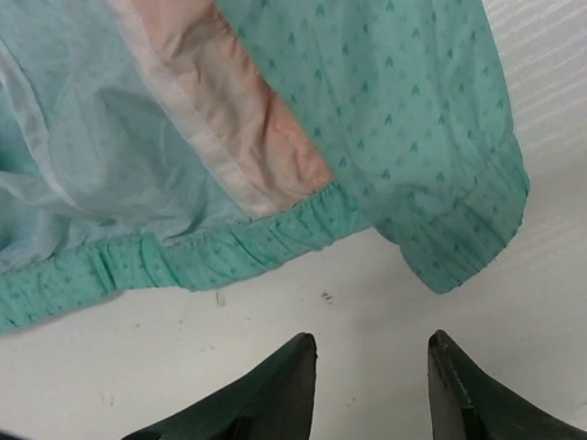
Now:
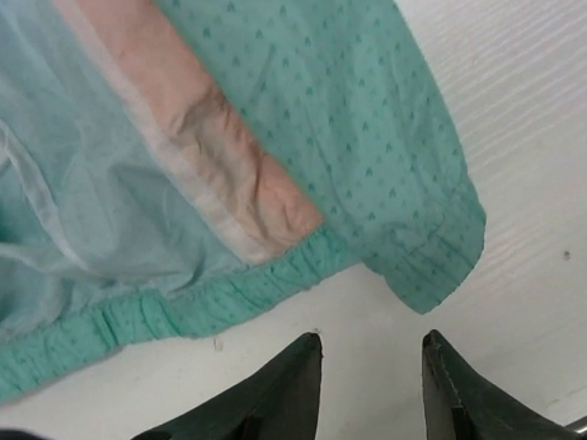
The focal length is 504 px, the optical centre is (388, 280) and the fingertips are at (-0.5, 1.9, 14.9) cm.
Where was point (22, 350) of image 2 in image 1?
[15, 284]
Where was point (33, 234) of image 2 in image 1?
[28, 162]
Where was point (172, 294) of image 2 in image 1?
[168, 241]
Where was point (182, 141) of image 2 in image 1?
[178, 67]
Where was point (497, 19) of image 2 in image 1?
out of view
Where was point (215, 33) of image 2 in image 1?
out of view
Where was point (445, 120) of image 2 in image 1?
[492, 62]
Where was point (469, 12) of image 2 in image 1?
out of view
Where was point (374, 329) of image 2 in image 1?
[389, 301]
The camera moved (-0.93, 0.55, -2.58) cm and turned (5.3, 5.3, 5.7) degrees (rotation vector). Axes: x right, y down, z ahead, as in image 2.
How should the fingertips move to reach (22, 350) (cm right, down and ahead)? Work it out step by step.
Match in image 1: (15, 284)
Lens distortion: small
Without the rotation = (15, 284) rotated by (-5.3, -5.3, -5.7) degrees = (-62, 376)
Shift in x = -62 − 22 = -84 px
Pixels from centre = -62 − 388 = -450 px
Depth = (focal length × move right − pixels from centre × move ahead) / shift = (504 × (-0.93) − (-450) × (-2.58)) / (-84) = (-468.72 − 1161) / (-84) = -1629.72 / (-84) = 19.4 cm
Right of the camera ≈ -14.3 cm
Down from the camera ≈ 2.7 cm
From the fingertips = (right, down, depth) − fingertips = (-14.3, 2.7, 19.4) − (-0.5, 1.9, 14.9) = (-13.8, 0.8, 4.5) cm
Would closing now pinch that exact spot? no
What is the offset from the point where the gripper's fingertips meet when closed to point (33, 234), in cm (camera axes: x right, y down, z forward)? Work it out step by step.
Match in image 1: (28, 162)
Lens distortion: small
Without the rotation = (28, 162) rotated by (-5.3, -5.3, -5.7) degrees = (-50, 244)
Shift in x = -50 − 33 = -83 px
Pixels from centre = -50 − 388 = -438 px
Depth = (focal length × move right − pixels from centre × move ahead) / shift = (504 × (-0.93) − (-438) × (-2.58)) / (-83) = (-468.72 − 1130.04) / (-83) = -1598.76 / (-83) = 19.3 cm
Right of the camera ≈ -13.8 cm
Down from the camera ≈ -1.8 cm
From the fingertips = (right, down, depth) − fingertips = (-13.8, -1.8, 19.3) − (-0.5, 1.9, 14.9) = (-13.3, -3.7, 4.4) cm
Would closing now pinch that exact spot? no
